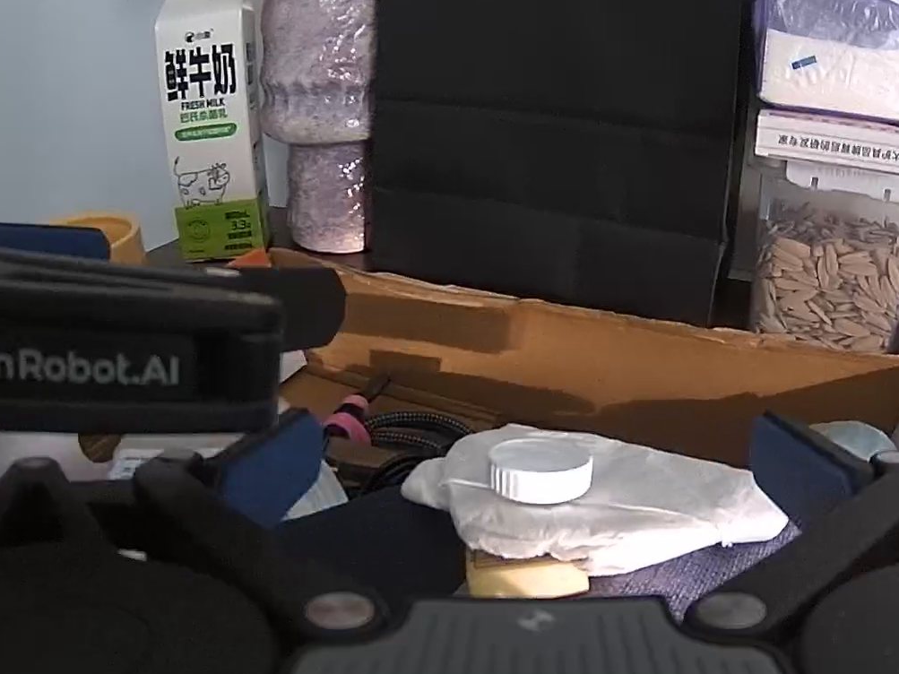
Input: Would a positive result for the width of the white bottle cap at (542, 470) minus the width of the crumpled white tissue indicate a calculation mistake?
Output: Yes.
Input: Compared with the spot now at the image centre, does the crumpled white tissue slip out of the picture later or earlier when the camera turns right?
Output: Later.
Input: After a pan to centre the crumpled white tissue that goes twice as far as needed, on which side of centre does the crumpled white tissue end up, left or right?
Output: Left.
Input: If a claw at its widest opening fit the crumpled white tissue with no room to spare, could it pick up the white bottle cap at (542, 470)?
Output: Yes.
